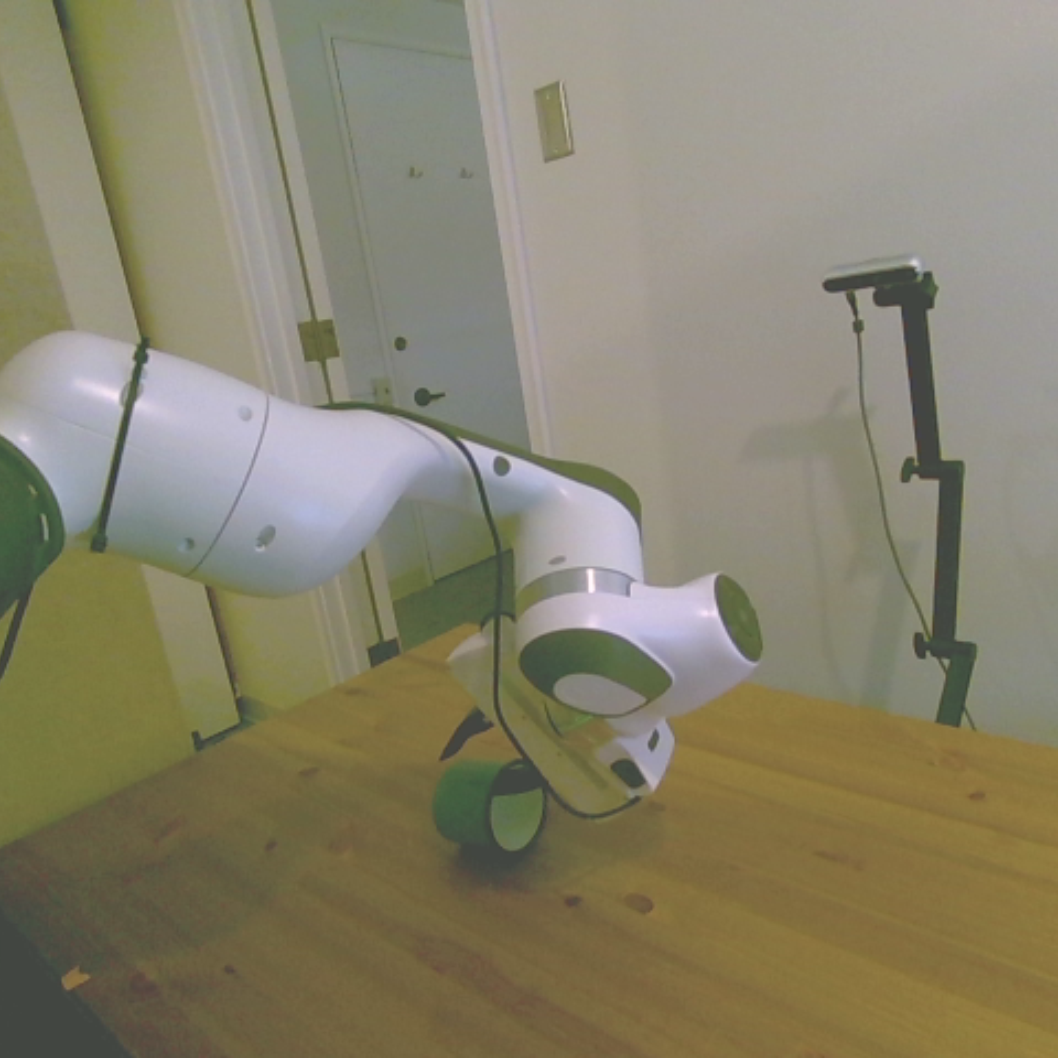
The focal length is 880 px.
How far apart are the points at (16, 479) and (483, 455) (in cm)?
28.2
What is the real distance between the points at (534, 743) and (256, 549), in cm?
36.7
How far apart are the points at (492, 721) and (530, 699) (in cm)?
5.7
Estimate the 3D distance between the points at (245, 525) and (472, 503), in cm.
20.2
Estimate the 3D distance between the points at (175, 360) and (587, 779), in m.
0.472
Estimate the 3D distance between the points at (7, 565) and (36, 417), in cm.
7.5
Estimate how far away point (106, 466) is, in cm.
39.9
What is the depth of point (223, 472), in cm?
42.3
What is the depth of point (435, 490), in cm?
59.3
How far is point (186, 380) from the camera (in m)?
0.424
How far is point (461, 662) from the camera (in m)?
0.732
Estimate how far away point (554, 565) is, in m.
0.598
